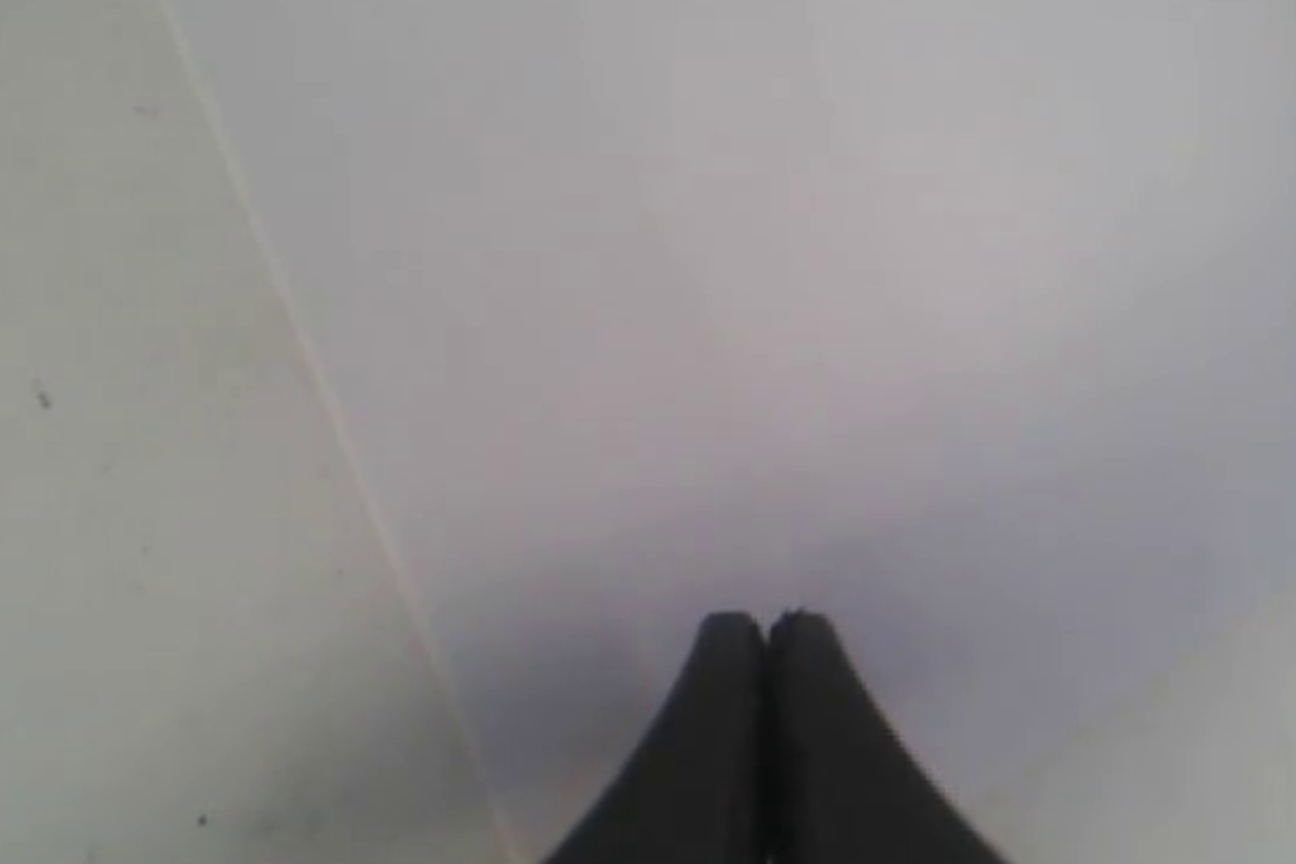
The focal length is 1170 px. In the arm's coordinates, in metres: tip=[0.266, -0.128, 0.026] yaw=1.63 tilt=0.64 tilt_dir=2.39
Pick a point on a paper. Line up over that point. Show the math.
Paper: pixel (824, 230)
Where the gripper would land: (710, 682)
Offset right in the image ≈ 0.015 m
Offset up in the image ≈ 0.052 m
Image right, in the arm's axes = (cos(yaw), sin(yaw)) = (cos(1.63), sin(1.63)) = (-0.059, 0.998)
Image up, in the arm's axes = (-sin(yaw), cos(yaw)) = (-0.998, -0.059)
Move = offset right × image right + offset up × image up = 0.015 × (-0.059, 0.998) + 0.052 × (-0.998, -0.059) = (-0.053, 0.012) m
Target = tip + move = (0.266, -0.128) + (-0.053, 0.012) = (0.213, -0.116) m
Distance to move = √((-0.053)² + 0.012²) = 0.054 m
Already lined up (within 0.02 m)? 0.054 ≥ 0.02, so no
